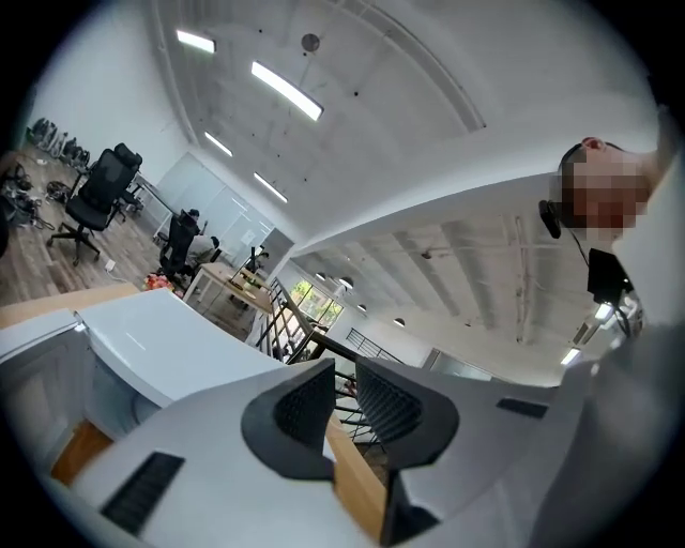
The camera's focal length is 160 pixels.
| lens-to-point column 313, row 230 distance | 18.0 feet. |
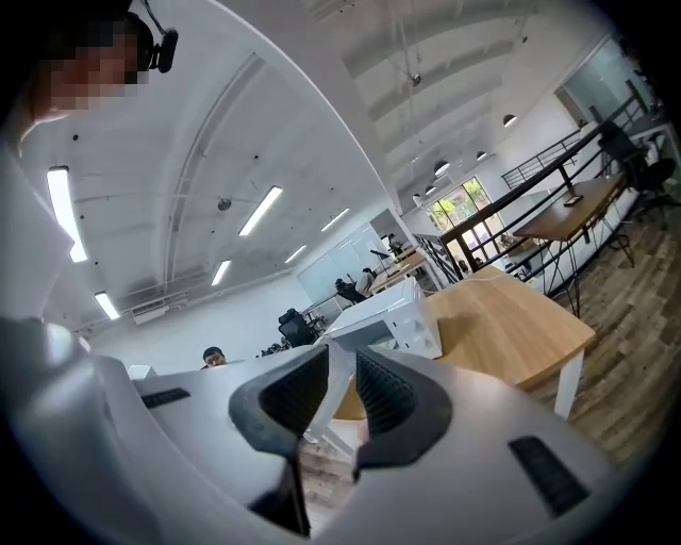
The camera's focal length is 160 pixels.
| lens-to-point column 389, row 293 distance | 2.3 feet. |
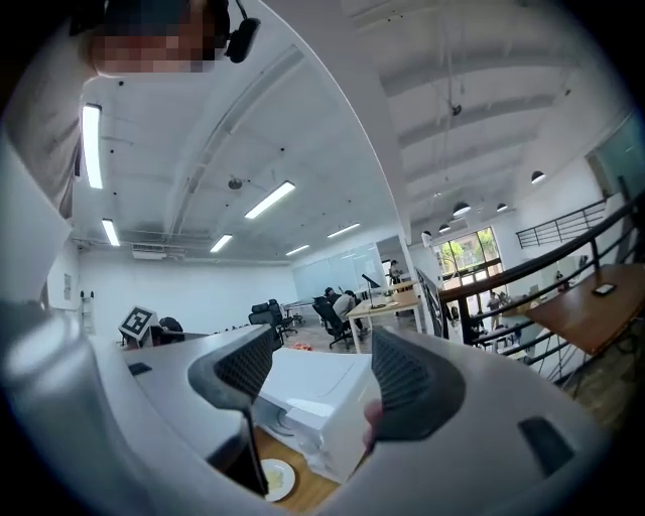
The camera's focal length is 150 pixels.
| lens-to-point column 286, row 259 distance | 21.5 feet. |
